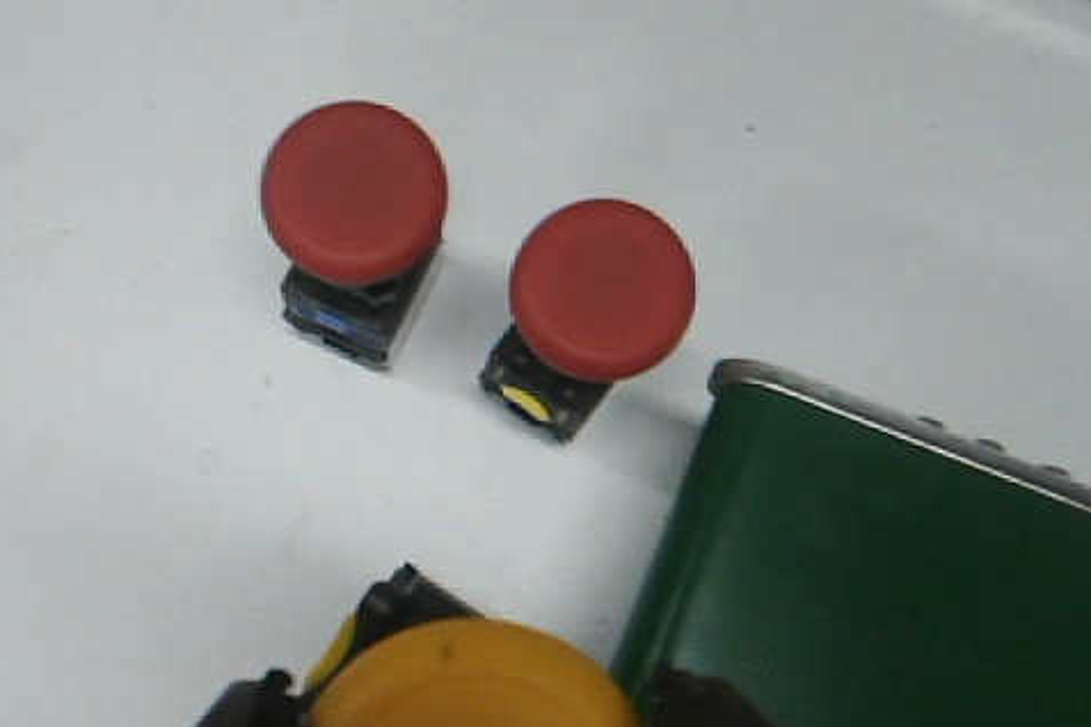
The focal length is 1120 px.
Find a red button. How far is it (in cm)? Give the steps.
Location: (353, 172)
Edge pixels: (261, 194), (444, 194)
Apparent span = 444 - 261 = 183 px
True span ≈ 3.7 cm
Depth = focal length * true span / apparent span = 1120 * 3.7 / 183 = 22.6 cm
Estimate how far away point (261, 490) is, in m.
0.29
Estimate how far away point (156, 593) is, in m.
0.29
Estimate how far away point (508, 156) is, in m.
0.31
